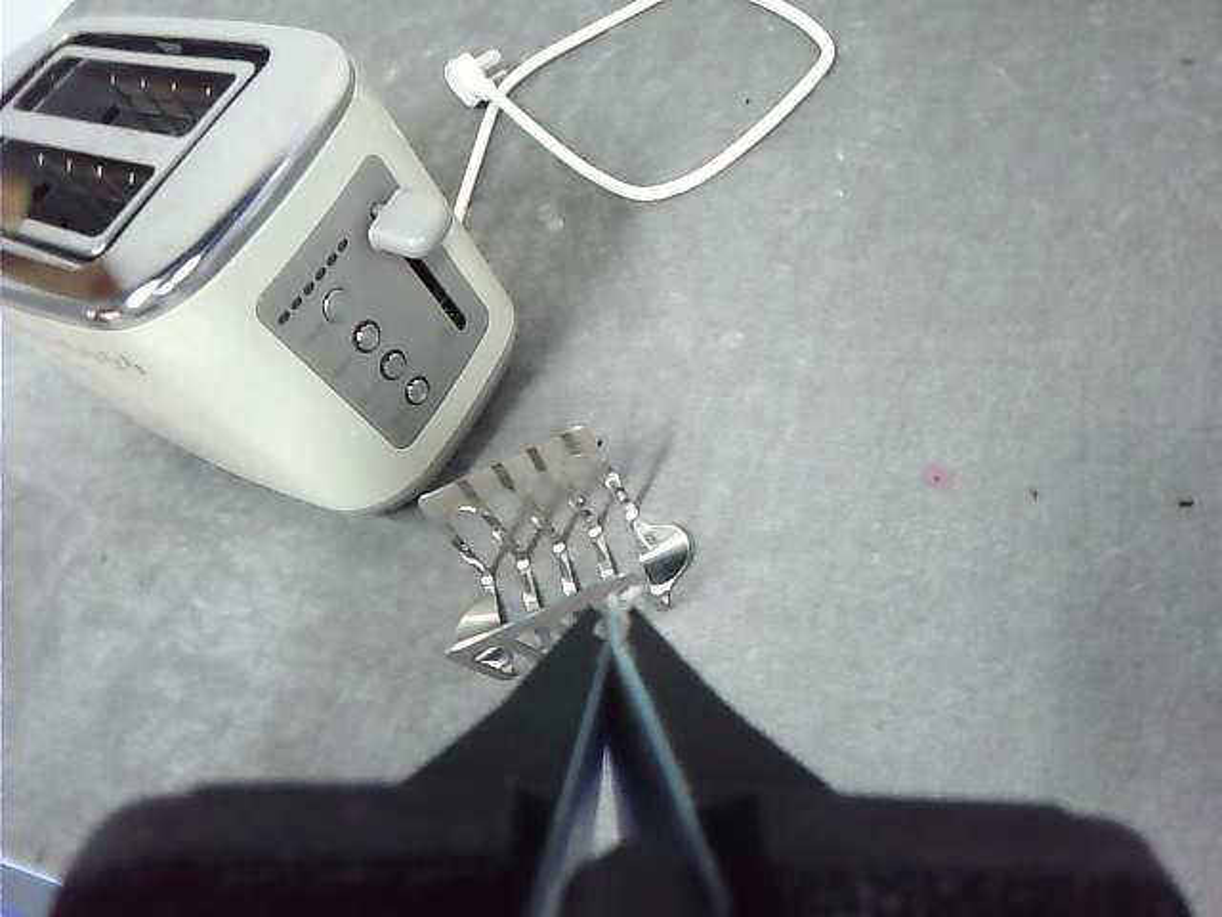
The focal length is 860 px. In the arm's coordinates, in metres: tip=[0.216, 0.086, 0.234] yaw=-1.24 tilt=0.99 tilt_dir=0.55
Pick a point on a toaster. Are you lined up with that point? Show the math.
Toaster: at (212, 251)
Where the gripper would land if it went straight down: (809, 859)
Gap right in the image ≈ -0.163 m
Gap up in the image ≈ 0.171 m
Image right, in the arm's axes = (cos(yaw), sin(yaw)) = (cos(-1.24), sin(-1.24)) = (0.325, -0.946)
Image up, in the arm's axes = (-sin(yaw), cos(yaw)) = (0.946, 0.325)
Move = gap right * image right + gap up * image up = -0.163 * (0.325, -0.946) + 0.171 * (0.946, 0.325) = (0.109, 0.210) m
New position = tip + move = (0.216, 0.086) + (0.109, 0.210) = (0.325, 0.296) m
Distance to move = sqrt(0.109^2 + 0.210^2) = 0.237 m
Lined up (within 0.02 m)? 0.237 >= 0.02, so no
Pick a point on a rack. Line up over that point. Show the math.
Rack: at (564, 545)
Where the gripper would land if it went straight down: (809, 859)
Gap right in the image ≈ -0.098 m
Gap up in the image ≈ 0.136 m
Image right, in the arm's axes = (cos(yaw), sin(yaw)) = (cos(-1.24), sin(-1.24)) = (0.325, -0.946)
Image up, in the arm's axes = (-sin(yaw), cos(yaw)) = (0.946, 0.325)
Move = gap right * image right + gap up * image up = -0.098 * (0.325, -0.946) + 0.136 * (0.946, 0.325) = (0.097, 0.137) m
New position = tip + move = (0.216, 0.086) + (0.097, 0.137) = (0.313, 0.223) m
Distance to move = sqrt(0.097^2 + 0.137^2) = 0.168 m
Lined up before moving (within 0.02 m)? 0.168 >= 0.02, so no
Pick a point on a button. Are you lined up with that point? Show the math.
Button: at (367, 337)
Where the gripper would land if it went straight down: (809, 859)
Gap right in the image ≈ -0.149 m
Gap up in the image ≈ 0.190 m
Image right, in the arm's axes = (cos(yaw), sin(yaw)) = (cos(-1.24), sin(-1.24)) = (0.325, -0.946)
Image up, in the arm's axes = (-sin(yaw), cos(yaw)) = (0.946, 0.325)
Move = gap right * image right + gap up * image up = -0.149 * (0.325, -0.946) + 0.190 * (0.946, 0.325) = (0.131, 0.203) m
New position = tip + move = (0.216, 0.086) + (0.131, 0.203) = (0.347, 0.289) m
Distance to move = sqrt(0.131^2 + 0.203^2) = 0.242 m
Lined up (within 0.02 m)? 0.242 >= 0.02, so no
